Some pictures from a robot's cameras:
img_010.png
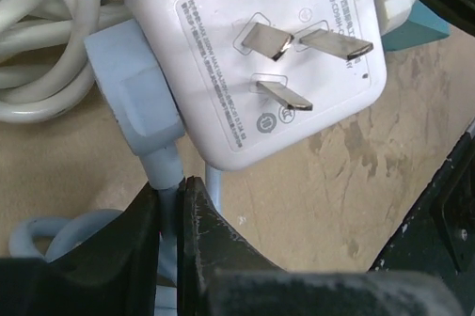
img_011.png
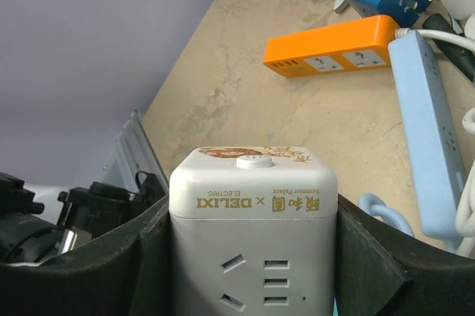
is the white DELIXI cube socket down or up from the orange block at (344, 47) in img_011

Down

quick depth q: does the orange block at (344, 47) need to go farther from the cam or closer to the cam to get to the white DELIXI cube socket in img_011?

Closer

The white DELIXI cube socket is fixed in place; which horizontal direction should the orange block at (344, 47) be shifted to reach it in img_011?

Left

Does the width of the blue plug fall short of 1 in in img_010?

Yep

